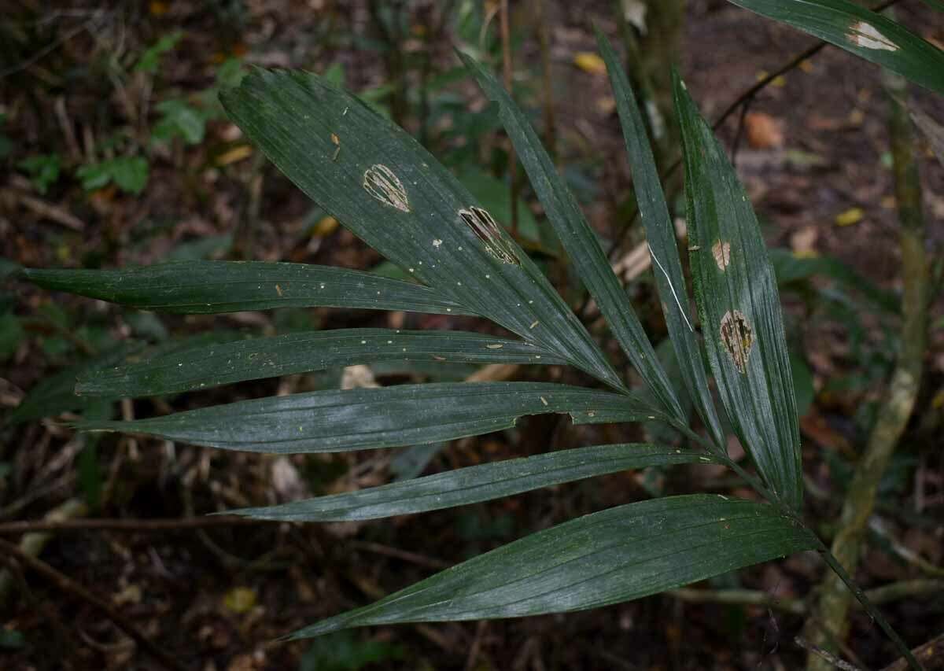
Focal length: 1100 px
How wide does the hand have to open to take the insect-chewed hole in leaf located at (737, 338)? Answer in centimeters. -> 1.3
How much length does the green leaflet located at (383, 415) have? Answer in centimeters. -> 20.4
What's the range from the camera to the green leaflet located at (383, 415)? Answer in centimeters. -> 38.6
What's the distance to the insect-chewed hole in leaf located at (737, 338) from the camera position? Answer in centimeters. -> 43.6
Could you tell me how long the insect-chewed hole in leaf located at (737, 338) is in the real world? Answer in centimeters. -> 2.5
